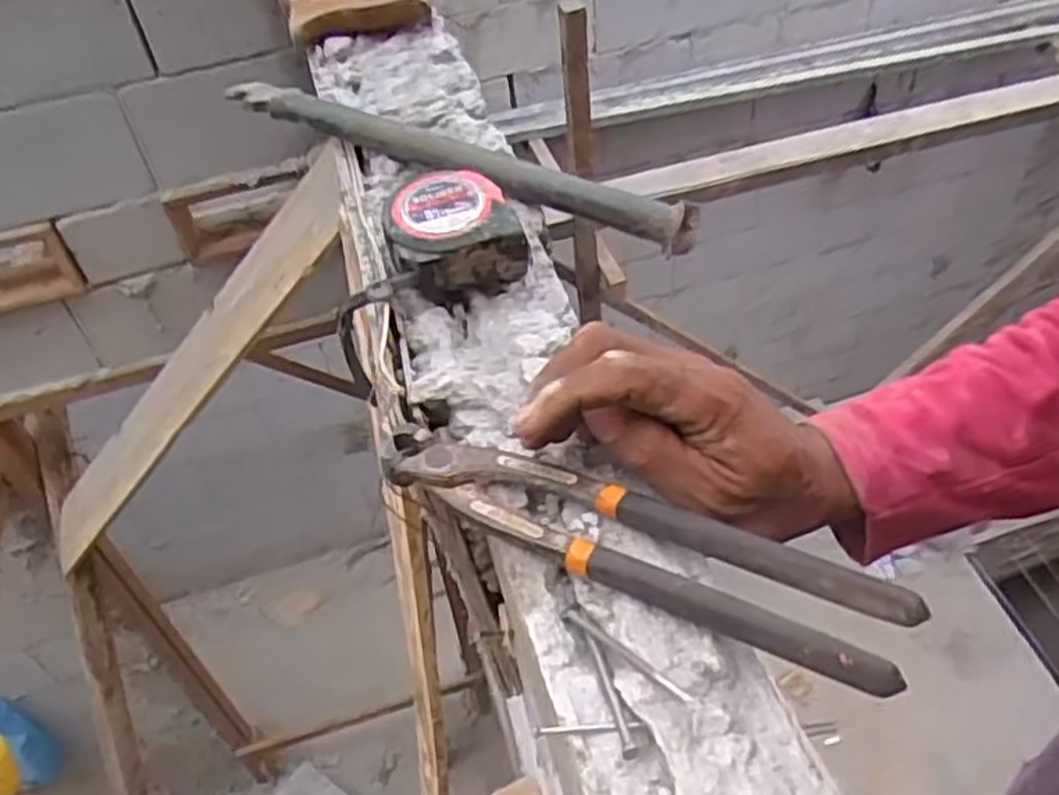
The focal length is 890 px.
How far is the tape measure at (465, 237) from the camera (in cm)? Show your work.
Opposite edges: (385, 237), (527, 237)
Real size across the line of sight: about 7.5 cm
Apparent size = 527 - 385 = 142 px
Depth = focal length * real size / apparent size = 890 * 7.5 / 142 = 47.0 cm
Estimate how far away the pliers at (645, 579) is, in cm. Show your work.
Opposite edges: (394, 482), (896, 668)
Real size across the line of sight: about 21.1 cm
Apparent size = sqrt((896 - 394)^2 + (668 - 482)^2) = 535 px
Depth = focal length * real size / apparent size = 890 * 21.1 / 535 = 35.1 cm
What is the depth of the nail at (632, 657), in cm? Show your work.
Opposite edges: (566, 609), (694, 701)
Real size across the line of sight: about 5.8 cm
Apparent size = sqrt((694 - 566)^2 + (701 - 609)^2) = 158 px
Depth = focal length * real size / apparent size = 890 * 5.8 / 158 = 32.7 cm
